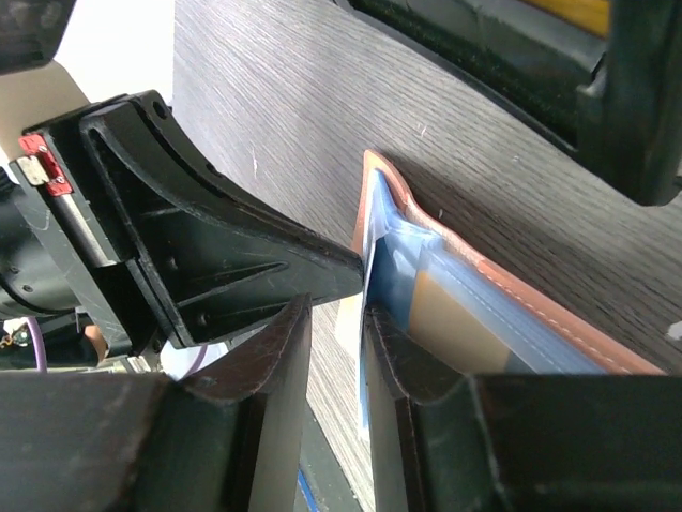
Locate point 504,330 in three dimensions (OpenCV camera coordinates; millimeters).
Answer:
(47, 21, 120)

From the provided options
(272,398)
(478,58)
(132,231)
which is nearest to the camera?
(272,398)

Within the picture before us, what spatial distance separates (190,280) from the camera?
0.574 ft

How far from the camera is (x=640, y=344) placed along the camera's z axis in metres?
0.101

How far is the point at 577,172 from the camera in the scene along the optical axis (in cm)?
11.1

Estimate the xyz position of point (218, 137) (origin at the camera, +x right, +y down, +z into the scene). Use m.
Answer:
(-0.114, -0.110, 0.391)

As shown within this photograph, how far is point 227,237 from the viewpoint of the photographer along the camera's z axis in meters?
0.167

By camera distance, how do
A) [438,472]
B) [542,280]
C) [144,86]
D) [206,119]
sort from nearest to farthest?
[438,472] < [542,280] < [206,119] < [144,86]

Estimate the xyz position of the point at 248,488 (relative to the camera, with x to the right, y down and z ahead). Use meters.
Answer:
(-0.015, 0.038, 0.067)

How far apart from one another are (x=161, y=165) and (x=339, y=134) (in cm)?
9.2

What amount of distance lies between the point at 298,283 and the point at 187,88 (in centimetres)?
38.7

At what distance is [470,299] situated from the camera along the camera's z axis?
127 mm

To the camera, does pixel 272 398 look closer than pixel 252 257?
Yes

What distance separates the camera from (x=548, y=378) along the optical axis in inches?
1.36

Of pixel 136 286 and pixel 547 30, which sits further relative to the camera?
pixel 136 286

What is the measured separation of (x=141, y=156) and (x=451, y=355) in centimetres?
12.5

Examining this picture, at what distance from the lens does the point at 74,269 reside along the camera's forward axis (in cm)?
14.6

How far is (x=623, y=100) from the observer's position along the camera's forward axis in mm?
55

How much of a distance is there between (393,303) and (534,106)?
0.089 meters

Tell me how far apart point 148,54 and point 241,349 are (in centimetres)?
61.9

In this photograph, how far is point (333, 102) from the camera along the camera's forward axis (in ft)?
0.694

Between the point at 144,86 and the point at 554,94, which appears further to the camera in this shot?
the point at 144,86

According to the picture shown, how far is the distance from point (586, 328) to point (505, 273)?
0.027 meters
